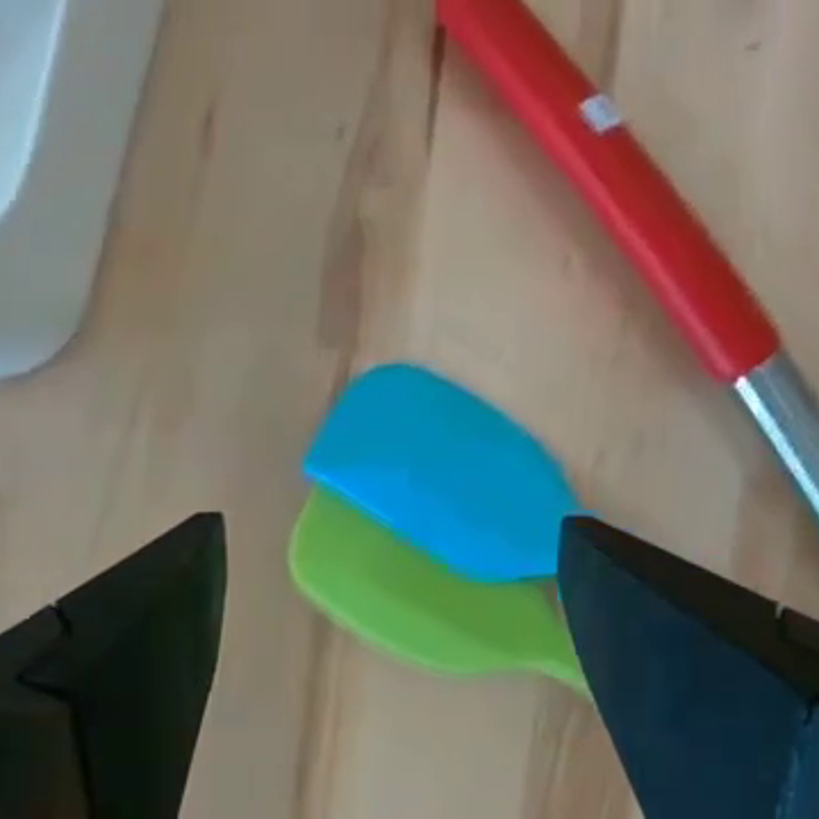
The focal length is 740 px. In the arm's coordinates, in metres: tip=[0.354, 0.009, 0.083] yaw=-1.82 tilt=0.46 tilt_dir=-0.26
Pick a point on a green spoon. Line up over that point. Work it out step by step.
Green spoon: at (412, 601)
Going straight down, the gripper lands at: (370, 526)
Offset right in the picture ≈ 0.010 m
Offset up in the picture ≈ -0.018 m
Picture right, in the arm's axes = (cos(yaw), sin(yaw)) = (cos(-1.82), sin(-1.82)) = (-0.247, -0.969)
Picture up, in the arm's axes = (-sin(yaw), cos(yaw)) = (0.969, -0.247)
Move = offset right × picture right + offset up × picture up = 0.010 × (-0.247, -0.969) + (-0.018) × (0.969, -0.247) = (-0.020, -0.005) m
Target = tip + move = (0.354, 0.009) + (-0.020, -0.005) = (0.334, 0.004) m
Length of the move = √((-0.020)² + (-0.005)²) = 0.021 m
Lined up to begin with (within 0.02 m)? 0.021 ≥ 0.02, so no
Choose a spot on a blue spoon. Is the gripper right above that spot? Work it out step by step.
Blue spoon: at (447, 469)
Going straight down, the gripper lands at: (370, 526)
Offset right in the picture ≈ 0.018 m
Offset up in the picture ≈ 0.013 m
Picture right, in the arm's axes = (cos(yaw), sin(yaw)) = (cos(-1.82), sin(-1.82)) = (-0.247, -0.969)
Picture up, in the arm's axes = (-sin(yaw), cos(yaw)) = (0.969, -0.247)
Move = offset right × picture right + offset up × picture up = 0.018 × (-0.247, -0.969) + 0.013 × (0.969, -0.247) = (0.008, -0.021) m
Target = tip + move = (0.354, 0.009) + (0.008, -0.021) = (0.362, -0.012) m
Length of the move = √(0.008² + (-0.021)²) = 0.022 m
Lined up (within 0.02 m)? 0.022 ≥ 0.02, so no
